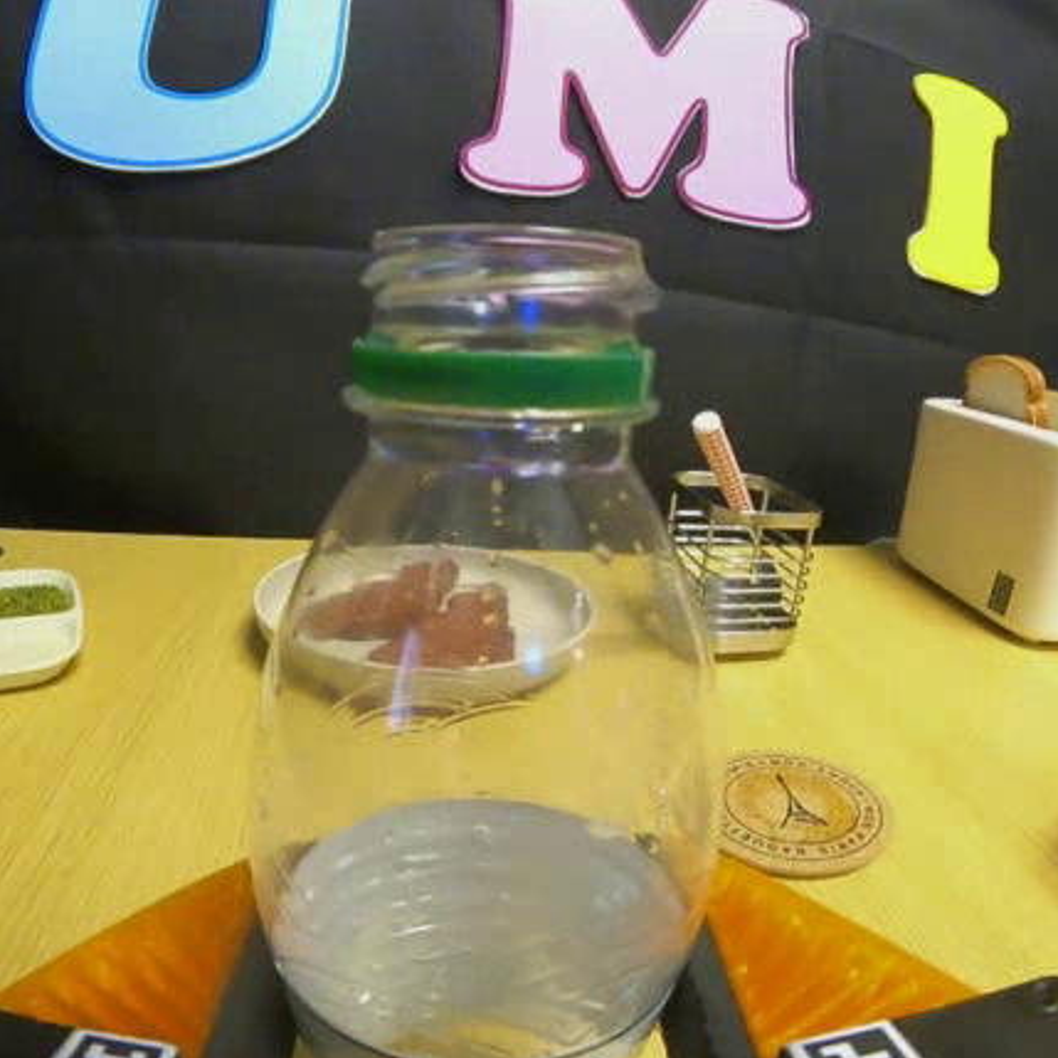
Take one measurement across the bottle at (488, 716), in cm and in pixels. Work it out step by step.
Real span ≈ 5.4 cm
Edges: (263, 702), (714, 732)
Span in the image = √((714 - 263)² + (732 - 702)²) = 452 px
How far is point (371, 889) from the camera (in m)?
0.084
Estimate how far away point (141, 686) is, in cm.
36.0
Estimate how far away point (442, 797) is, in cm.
8.2
